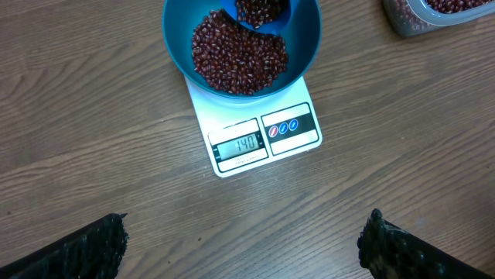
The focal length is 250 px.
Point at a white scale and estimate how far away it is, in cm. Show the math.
Location: (260, 130)
Edges: (201, 129), (309, 96)
Size in the image = √((309 − 201)² + (129 − 96)²) = 113 px
Real size ≈ 15.2 cm
Depth = focal length × real size / size in the image = 250 × 15.2 / 113 = 33.6 cm
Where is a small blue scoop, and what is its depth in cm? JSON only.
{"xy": [272, 27], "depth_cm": 31.9}
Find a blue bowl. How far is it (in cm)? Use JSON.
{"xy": [184, 12], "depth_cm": 29.1}
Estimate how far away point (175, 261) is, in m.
0.33
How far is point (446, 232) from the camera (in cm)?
35.6
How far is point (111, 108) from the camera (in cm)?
34.6
